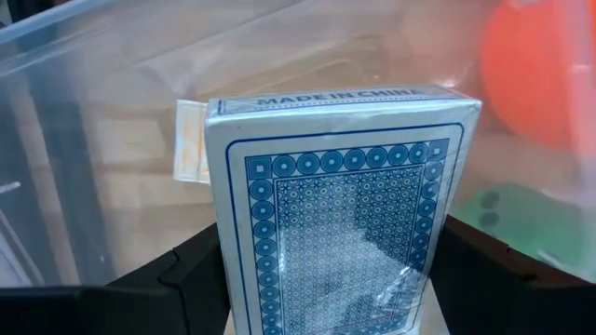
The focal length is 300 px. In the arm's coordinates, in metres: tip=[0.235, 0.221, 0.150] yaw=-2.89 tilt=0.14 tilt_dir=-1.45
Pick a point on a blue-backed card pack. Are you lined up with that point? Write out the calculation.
Blue-backed card pack: at (340, 214)
Spot straight below the gripper: (328, 222)
Error right in the image ≈ 0.000 m
Error up in the image ≈ 0.016 m
Image right, in the arm's axes = (cos(yaw), sin(yaw)) = (cos(-2.89), sin(-2.89)) = (-0.969, -0.249)
Image up, in the arm's axes = (-sin(yaw), cos(yaw)) = (0.249, -0.969)
Move = error right · image right + error up · image up = 0.000 · (-0.969, -0.249) + 0.016 · (0.249, -0.969) = (0.004, -0.016) m
New position = tip + move = (0.235, 0.221) + (0.004, -0.016) = (0.239, 0.205) m
Length of the move = √(0.004² + (-0.016)²) = 0.016 m
Lined up (within 0.02 m)? 0.016 < 0.02, so yes
